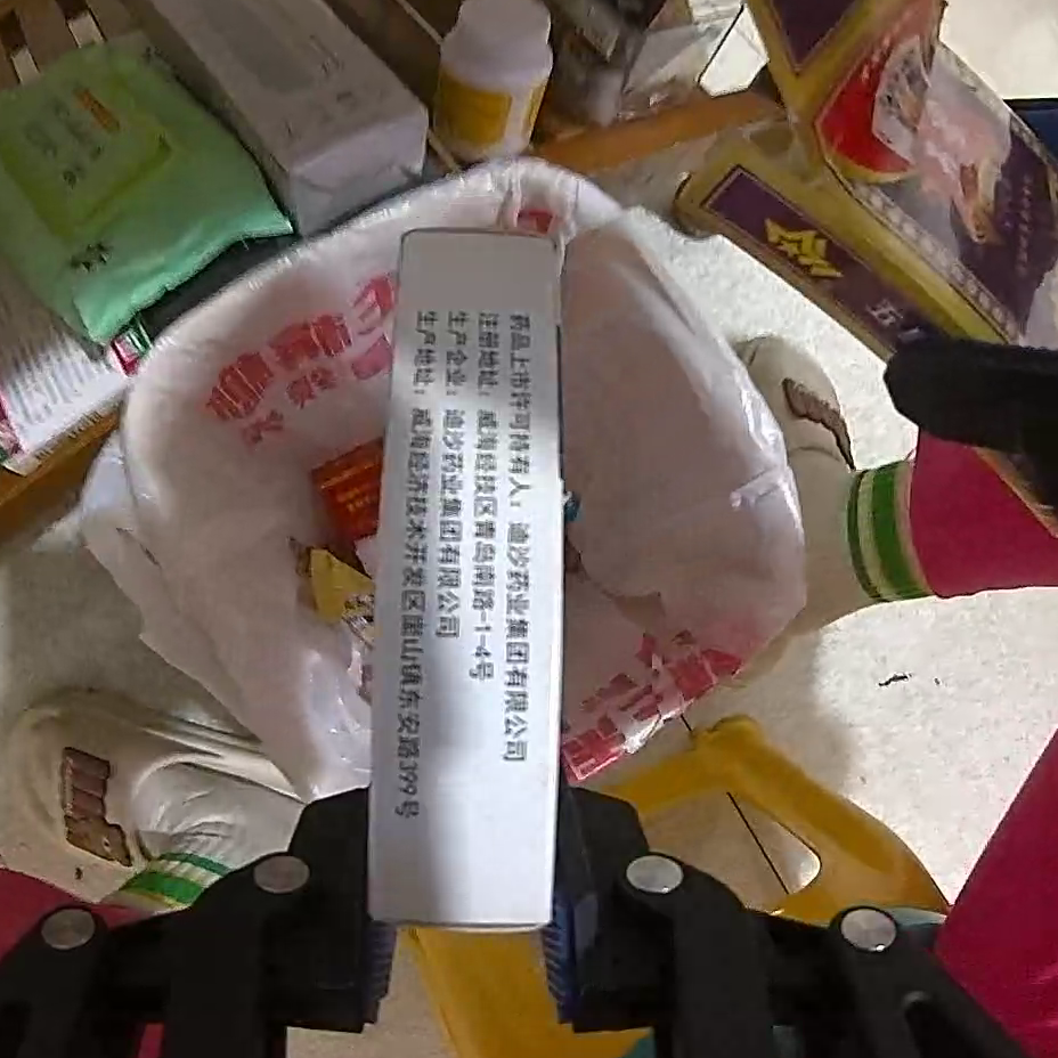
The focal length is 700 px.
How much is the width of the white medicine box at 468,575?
From the image, the width of the white medicine box at 468,575 is estimated at 0.8 in.
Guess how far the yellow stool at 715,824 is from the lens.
Looking through the camera, the yellow stool at 715,824 is about 17.1 in away.
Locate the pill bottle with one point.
493,78
